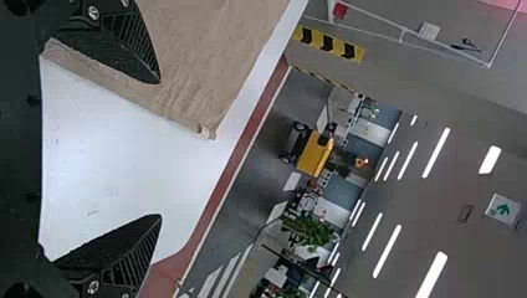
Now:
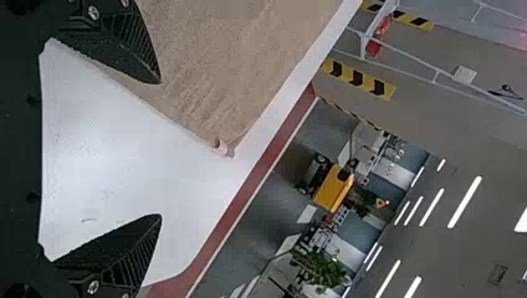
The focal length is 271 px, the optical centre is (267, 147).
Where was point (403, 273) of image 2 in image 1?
[385, 224]
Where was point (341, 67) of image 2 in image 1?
[311, 33]
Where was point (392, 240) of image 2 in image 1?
[373, 195]
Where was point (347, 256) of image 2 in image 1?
[333, 215]
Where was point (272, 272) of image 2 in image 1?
[265, 239]
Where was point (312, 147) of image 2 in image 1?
[290, 116]
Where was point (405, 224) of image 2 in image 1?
[385, 179]
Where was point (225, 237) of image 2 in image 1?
[216, 213]
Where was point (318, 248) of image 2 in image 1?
[306, 212]
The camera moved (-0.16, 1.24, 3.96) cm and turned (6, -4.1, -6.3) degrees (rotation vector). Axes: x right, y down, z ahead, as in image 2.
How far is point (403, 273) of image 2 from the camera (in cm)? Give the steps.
Match in image 1: (385, 224)
Lens distortion: small
With the camera's turn undone = (385, 224) rotated by (-6, 4.1, 6.3) degrees = (403, 274)
Shift in y = 274 - 273 = 1 px, too small to triangulate
Depth ≈ 657.3 cm
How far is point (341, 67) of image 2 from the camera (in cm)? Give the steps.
Match in image 1: (311, 33)
Lens distortion: small
With the camera's turn undone = (311, 33) rotated by (-6, 4.1, 6.3) degrees = (340, 70)
Shift in y = 70 - 67 = 3 px, too small to triangulate
Depth ≈ 227.8 cm
